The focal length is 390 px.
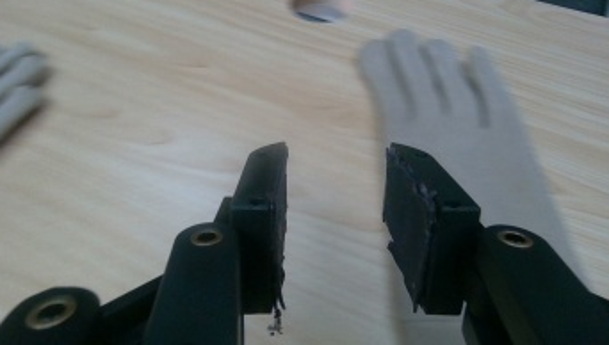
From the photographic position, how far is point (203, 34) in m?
0.282

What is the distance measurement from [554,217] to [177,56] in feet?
0.829

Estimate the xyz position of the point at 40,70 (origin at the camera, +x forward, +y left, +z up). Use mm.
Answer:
(247, 173, 67)

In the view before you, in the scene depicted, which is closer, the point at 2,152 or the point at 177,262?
the point at 177,262

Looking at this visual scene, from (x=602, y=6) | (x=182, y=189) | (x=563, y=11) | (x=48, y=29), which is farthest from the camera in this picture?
(x=602, y=6)

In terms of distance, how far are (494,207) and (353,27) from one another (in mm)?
168

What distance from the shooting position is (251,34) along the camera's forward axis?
0.283m

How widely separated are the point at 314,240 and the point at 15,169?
17.2 centimetres

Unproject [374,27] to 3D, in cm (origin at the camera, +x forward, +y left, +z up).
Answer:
(29.1, -5.3, 11.0)

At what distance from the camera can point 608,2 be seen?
140.2 centimetres

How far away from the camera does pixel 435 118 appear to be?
21.8 cm

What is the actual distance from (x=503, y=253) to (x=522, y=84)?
237 millimetres

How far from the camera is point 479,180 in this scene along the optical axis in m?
0.205

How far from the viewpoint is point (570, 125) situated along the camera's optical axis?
241 mm

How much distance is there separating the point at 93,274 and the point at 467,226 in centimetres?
17.4

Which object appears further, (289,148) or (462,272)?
(289,148)

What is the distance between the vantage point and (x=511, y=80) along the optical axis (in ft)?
0.860

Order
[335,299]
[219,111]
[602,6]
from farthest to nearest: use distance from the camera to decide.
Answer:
[602,6] > [219,111] > [335,299]

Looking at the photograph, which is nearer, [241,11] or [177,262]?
[177,262]

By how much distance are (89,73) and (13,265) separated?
0.134m

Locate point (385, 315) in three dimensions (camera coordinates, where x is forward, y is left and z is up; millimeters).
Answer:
(175, -36, -64)

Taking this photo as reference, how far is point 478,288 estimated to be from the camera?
0.068m

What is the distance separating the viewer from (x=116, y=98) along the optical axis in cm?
24.4
